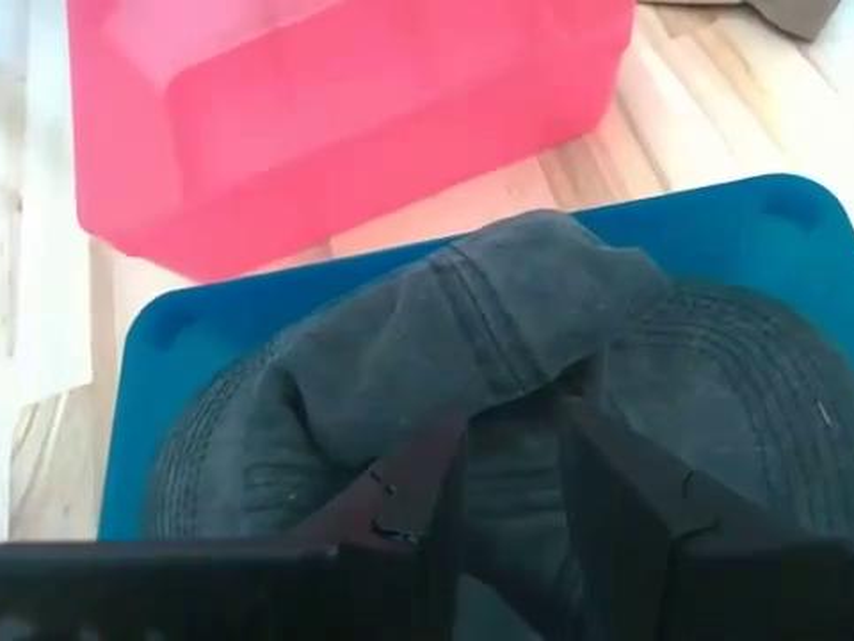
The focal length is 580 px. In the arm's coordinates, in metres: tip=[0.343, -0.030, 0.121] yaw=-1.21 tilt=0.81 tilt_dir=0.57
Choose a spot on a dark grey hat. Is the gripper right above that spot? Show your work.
Dark grey hat: pixel (506, 357)
Where the gripper would land: (538, 464)
Offset right in the picture ≈ -0.005 m
Offset up in the picture ≈ 0.021 m
Picture right, in the arm's axes = (cos(yaw), sin(yaw)) = (cos(-1.21), sin(-1.21)) = (0.353, -0.936)
Picture up, in the arm's axes = (-sin(yaw), cos(yaw)) = (0.936, 0.353)
Move = offset right × picture right + offset up × picture up = -0.005 × (0.353, -0.936) + 0.021 × (0.936, 0.353) = (0.018, 0.012) m
New position = tip + move = (0.343, -0.030) + (0.018, 0.012) = (0.361, -0.018) m
Length of the move = √(0.018² + 0.012²) = 0.022 m
Lined up (within 0.02 m)? 0.022 ≥ 0.02, so no
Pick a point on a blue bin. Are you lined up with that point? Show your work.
Blue bin: pixel (733, 223)
Where the gripper would land: (538, 464)
Offset right in the picture ≈ 0.069 m
Offset up in the picture ≈ 0.087 m
Picture right, in the arm's axes = (cos(yaw), sin(yaw)) = (cos(-1.21), sin(-1.21)) = (0.353, -0.936)
Picture up, in the arm's axes = (-sin(yaw), cos(yaw)) = (0.936, 0.353)
Move = offset right × picture right + offset up × picture up = 0.069 × (0.353, -0.936) + 0.087 × (0.936, 0.353) = (0.106, -0.034) m
New position = tip + move = (0.343, -0.030) + (0.106, -0.034) = (0.449, -0.064) m
Length of the move = √(0.106² + (-0.034)²) = 0.111 m
Lined up (within 0.02 m)? 0.111 ≥ 0.02, so no
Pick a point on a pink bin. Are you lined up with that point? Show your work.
Pink bin: pixel (326, 98)
Where the gripper would land: (538, 464)
Offset right in the picture ≈ -0.120 m
Offset up in the picture ≈ 0.232 m
Picture right, in the arm's axes = (cos(yaw), sin(yaw)) = (cos(-1.21), sin(-1.21)) = (0.353, -0.936)
Picture up, in the arm's axes = (-sin(yaw), cos(yaw)) = (0.936, 0.353)
Move = offset right × picture right + offset up × picture up = -0.120 × (0.353, -0.936) + 0.232 × (0.936, 0.353) = (0.175, 0.194) m
New position = tip + move = (0.343, -0.030) + (0.175, 0.194) = (0.518, 0.164) m
Length of the move = √(0.175² + 0.194²) = 0.261 m
Lined up (within 0.02 m)? 0.261 ≥ 0.02, so no
